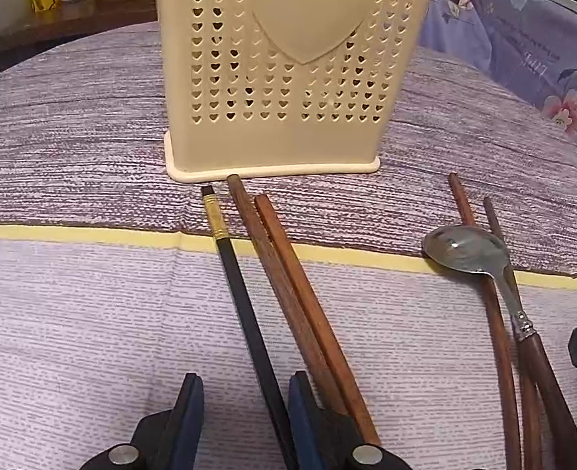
sensor-to-spot at 89,338 distance - 12.9 centimetres
nearest pick (the purple striped cloth @ 28,305, the cream perforated utensil holder @ 289,49) - the purple striped cloth
spatial distance the spot at 255,93 to the wooden handle @ 559,419 - 20.6 centimetres
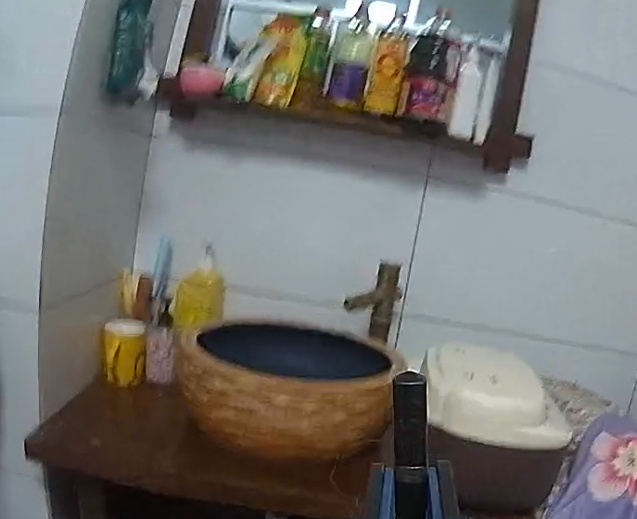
sensor-to-spot at 410,345 distance - 119.9 centimetres
spatial distance the spot at 126,271 to the spot at 404,305 - 59.7 centimetres
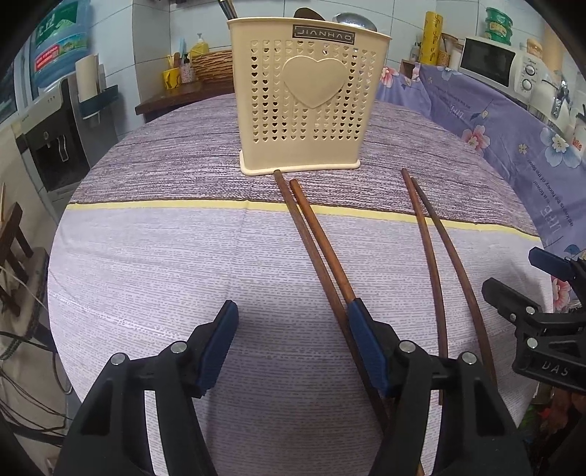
sensor-to-spot at 372,79 distance - 15.6 centimetres
spatial distance the spot at 186,200 to the spot at 404,157 - 28.1 centimetres
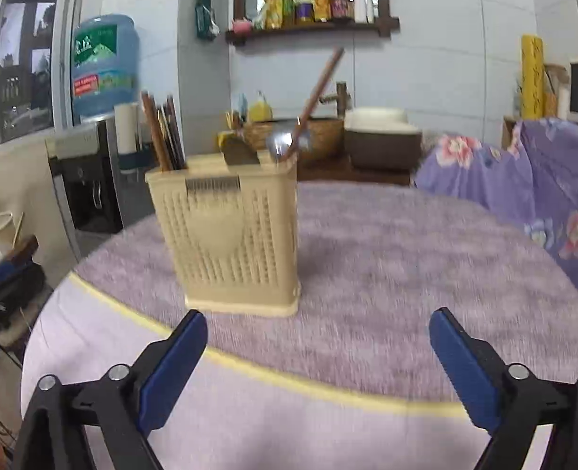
sensor-to-spot at 291,393 distance - 21.1 centimetres
spatial distance the spot at 148,105 to the spot at 291,393 - 31.2 centimetres
